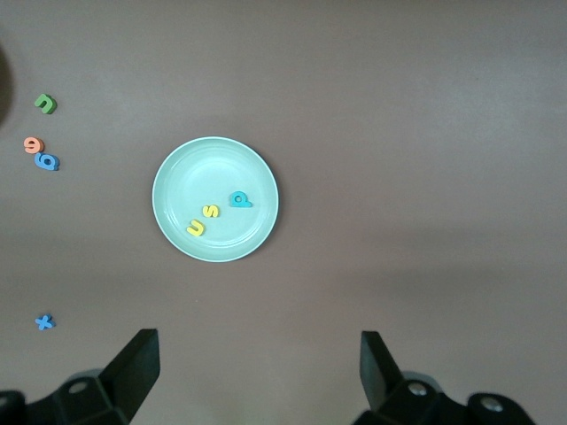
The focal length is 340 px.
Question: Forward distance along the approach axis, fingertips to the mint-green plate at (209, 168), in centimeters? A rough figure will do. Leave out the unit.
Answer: 40

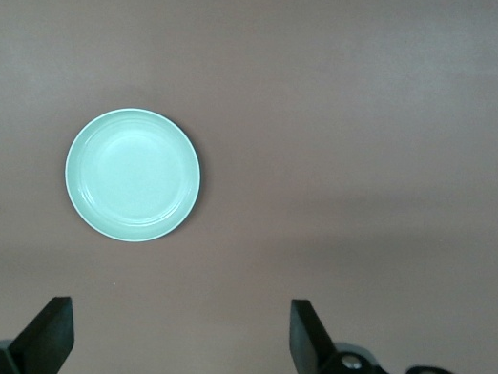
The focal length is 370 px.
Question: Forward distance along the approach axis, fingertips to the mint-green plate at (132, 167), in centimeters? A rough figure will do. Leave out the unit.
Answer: 40

